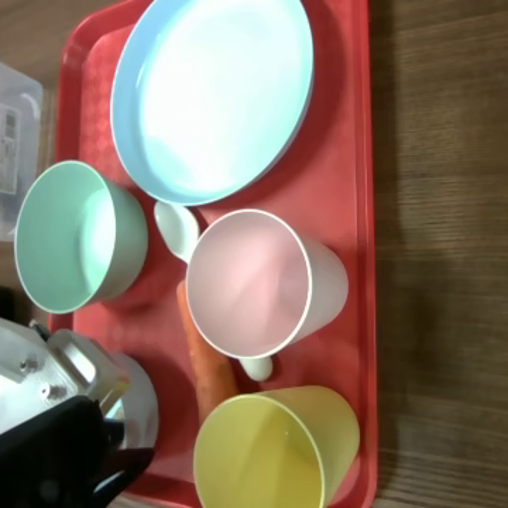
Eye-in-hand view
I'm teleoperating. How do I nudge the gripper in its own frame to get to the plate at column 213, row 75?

You'd move 8.1 cm to the left, 4.9 cm up and 31.2 cm forward.

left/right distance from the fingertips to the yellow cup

Probably 2.5 cm to the left.

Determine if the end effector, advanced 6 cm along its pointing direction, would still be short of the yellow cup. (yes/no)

yes

